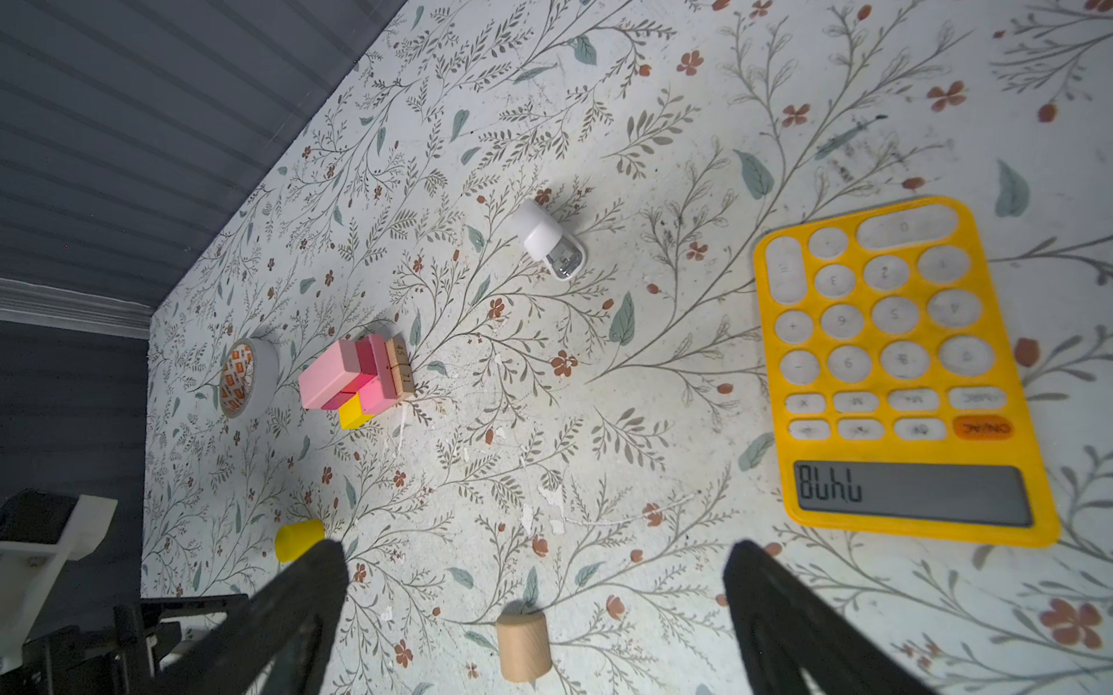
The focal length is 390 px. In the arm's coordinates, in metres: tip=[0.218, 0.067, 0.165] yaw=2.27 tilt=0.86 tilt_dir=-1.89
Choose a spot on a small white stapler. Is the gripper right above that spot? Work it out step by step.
Small white stapler: pixel (550, 241)
Spot straight below the gripper: (674, 487)
Offset right in the picture ≈ -0.055 m
Offset up in the picture ≈ 0.141 m
Picture right, in the arm's axes = (cos(yaw), sin(yaw)) = (cos(2.27), sin(2.27)) = (-0.644, 0.765)
Picture up, in the arm's axes = (-sin(yaw), cos(yaw)) = (-0.765, -0.644)
Move = offset right * picture right + offset up * picture up = -0.055 * (-0.644, 0.765) + 0.141 * (-0.765, -0.644) = (-0.072, -0.133) m
New position = tip + move = (0.218, 0.067) + (-0.072, -0.133) = (0.146, -0.066) m
Length of the move = sqrt((-0.072)^2 + (-0.133)^2) = 0.151 m
Lined up (within 0.02 m)? 0.151 >= 0.02, so no
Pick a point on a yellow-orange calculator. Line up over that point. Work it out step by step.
Yellow-orange calculator: pixel (898, 366)
Spot straight below the gripper: (674, 487)
Offset right in the picture ≈ 0.105 m
Offset up in the picture ≈ 0.055 m
Picture right, in the arm's axes = (cos(yaw), sin(yaw)) = (cos(2.27), sin(2.27)) = (-0.644, 0.765)
Picture up, in the arm's axes = (-sin(yaw), cos(yaw)) = (-0.765, -0.644)
Move = offset right * picture right + offset up * picture up = 0.105 * (-0.644, 0.765) + 0.055 * (-0.765, -0.644) = (-0.110, 0.045) m
New position = tip + move = (0.218, 0.067) + (-0.110, 0.045) = (0.108, 0.112) m
Length of the move = sqrt((-0.110)^2 + 0.045^2) = 0.119 m
Lined up before moving (within 0.02 m)? 0.119 >= 0.02, so no
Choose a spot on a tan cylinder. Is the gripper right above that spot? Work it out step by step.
Tan cylinder: pixel (522, 644)
Spot straight below the gripper: (674, 487)
Offset right in the picture ≈ -0.097 m
Offset up in the picture ≈ -0.089 m
Picture right, in the arm's axes = (cos(yaw), sin(yaw)) = (cos(2.27), sin(2.27)) = (-0.644, 0.765)
Picture up, in the arm's axes = (-sin(yaw), cos(yaw)) = (-0.765, -0.644)
Move = offset right * picture right + offset up * picture up = -0.097 * (-0.644, 0.765) + (-0.089) * (-0.765, -0.644) = (0.131, -0.017) m
New position = tip + move = (0.218, 0.067) + (0.131, -0.017) = (0.349, 0.050) m
Length of the move = sqrt(0.131^2 + (-0.017)^2) = 0.132 m
Lined up (within 0.02 m)? 0.132 >= 0.02, so no
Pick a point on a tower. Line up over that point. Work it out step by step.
Tower: pixel (355, 380)
Spot straight below the gripper: (674, 487)
Offset right in the picture ≈ -0.237 m
Offset up in the picture ≈ 0.073 m
Picture right, in the arm's axes = (cos(yaw), sin(yaw)) = (cos(2.27), sin(2.27)) = (-0.644, 0.765)
Picture up, in the arm's axes = (-sin(yaw), cos(yaw)) = (-0.765, -0.644)
Move = offset right * picture right + offset up * picture up = -0.237 * (-0.644, 0.765) + 0.073 * (-0.765, -0.644) = (0.097, -0.228) m
New position = tip + move = (0.218, 0.067) + (0.097, -0.228) = (0.315, -0.161) m
Length of the move = sqrt(0.097^2 + (-0.228)^2) = 0.248 m
Lined up before moving (within 0.02 m)? 0.248 >= 0.02, so no
